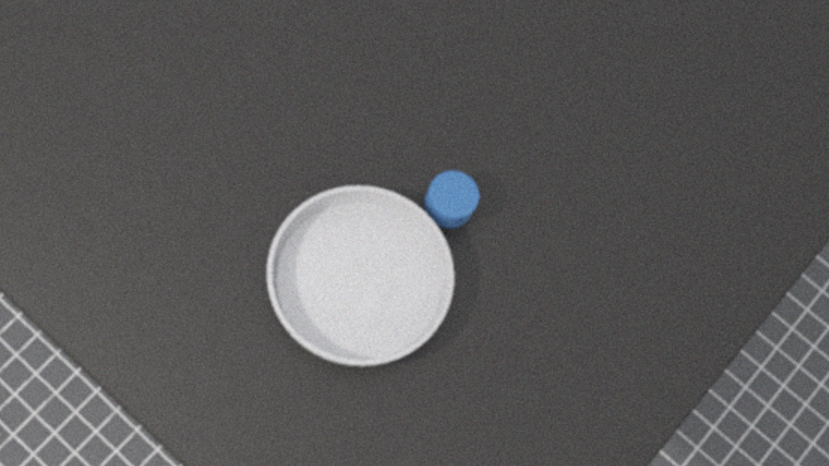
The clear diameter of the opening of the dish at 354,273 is 118 millimetres.
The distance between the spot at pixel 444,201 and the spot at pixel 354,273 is 78 millimetres.
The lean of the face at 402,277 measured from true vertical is 90 deg.
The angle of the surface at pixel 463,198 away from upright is 90 deg.
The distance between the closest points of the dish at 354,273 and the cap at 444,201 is 7 millimetres.
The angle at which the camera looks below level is 69 deg.
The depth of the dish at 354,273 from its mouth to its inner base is 16 millimetres.
